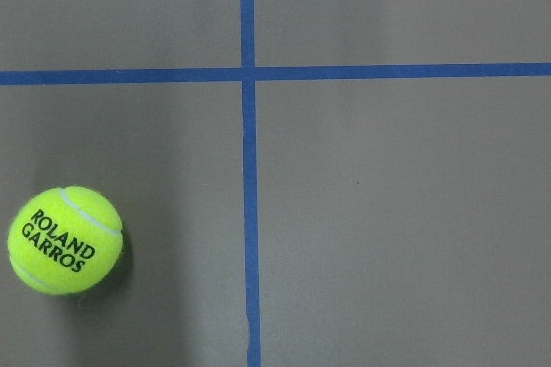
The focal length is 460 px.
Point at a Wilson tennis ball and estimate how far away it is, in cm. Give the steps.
Pixel: (64, 236)
Endpoints: (59, 188), (70, 293)
Span in the image = sqrt((70 - 59)^2 + (293 - 188)^2) = 106 px
Real span: about 6.6 cm
Depth = focal length * real span / span in the image = 460 * 6.6 / 106 = 28.6 cm
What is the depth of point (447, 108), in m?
0.358
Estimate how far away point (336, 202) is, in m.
0.353
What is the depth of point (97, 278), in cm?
29.5
